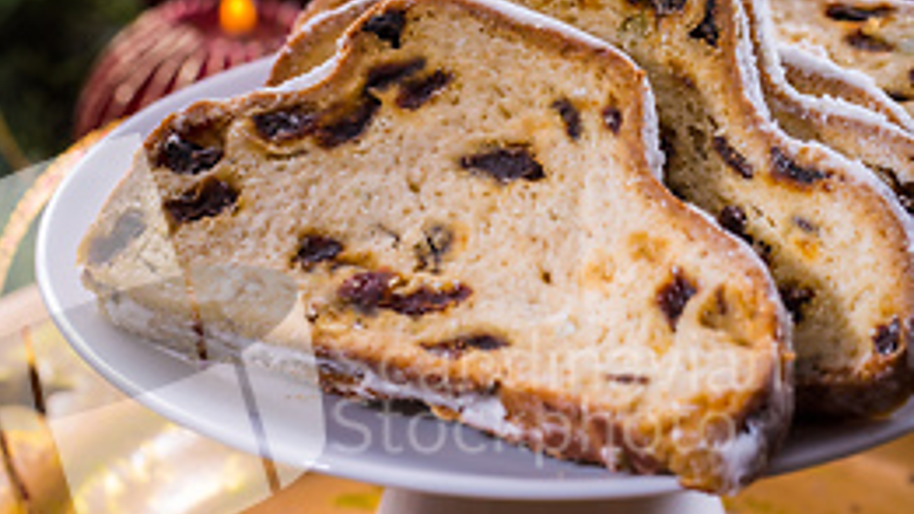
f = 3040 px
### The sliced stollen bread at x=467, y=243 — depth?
About 21.5in.

